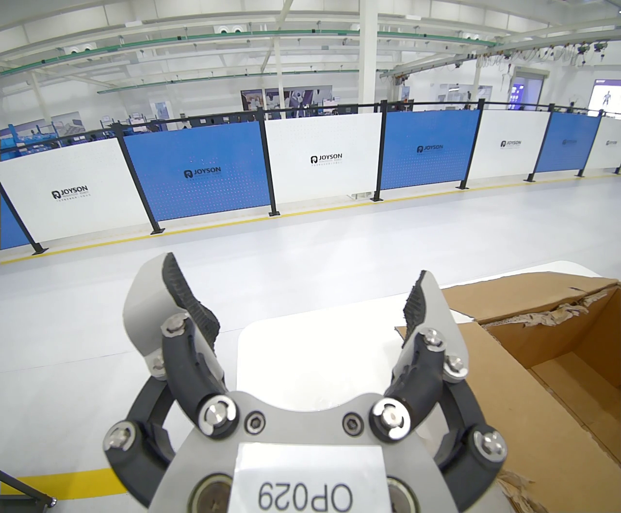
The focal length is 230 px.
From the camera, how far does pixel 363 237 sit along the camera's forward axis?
2203 millimetres

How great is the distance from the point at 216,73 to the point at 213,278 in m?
8.838

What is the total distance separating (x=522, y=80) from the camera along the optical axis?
7.374m

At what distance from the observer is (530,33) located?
228.95 inches

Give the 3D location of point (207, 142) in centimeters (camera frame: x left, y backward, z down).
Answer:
(97.7, -239.3, -125.8)

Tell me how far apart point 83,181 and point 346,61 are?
9.118 m

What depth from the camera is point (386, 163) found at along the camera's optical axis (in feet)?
9.396

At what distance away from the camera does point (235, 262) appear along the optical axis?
1.987 meters

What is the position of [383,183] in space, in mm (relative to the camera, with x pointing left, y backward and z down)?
(-1064, -2975, -1014)

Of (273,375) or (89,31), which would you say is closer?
(273,375)

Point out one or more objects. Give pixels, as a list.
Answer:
- open cardboard box (530, 399)

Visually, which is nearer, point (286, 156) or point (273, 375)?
point (273, 375)

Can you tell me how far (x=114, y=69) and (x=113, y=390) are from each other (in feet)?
33.254

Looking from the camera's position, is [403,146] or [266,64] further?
[266,64]

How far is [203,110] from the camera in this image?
789.7 cm

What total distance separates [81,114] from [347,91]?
925.3 cm

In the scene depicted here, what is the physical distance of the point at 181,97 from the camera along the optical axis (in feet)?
24.913

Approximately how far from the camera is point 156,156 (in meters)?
2.353
